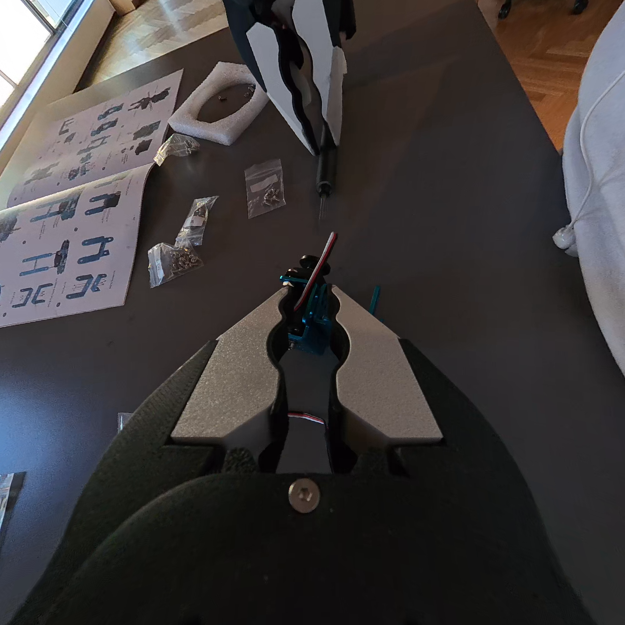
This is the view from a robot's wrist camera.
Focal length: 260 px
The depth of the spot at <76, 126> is 45.3 cm.
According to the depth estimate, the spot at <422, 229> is 20.5 cm from the camera.
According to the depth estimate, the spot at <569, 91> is 129.0 cm from the camera.
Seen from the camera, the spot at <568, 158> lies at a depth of 17.6 cm.
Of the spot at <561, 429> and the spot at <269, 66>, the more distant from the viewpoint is the spot at <269, 66>.
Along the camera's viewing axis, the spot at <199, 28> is 313.8 cm out.
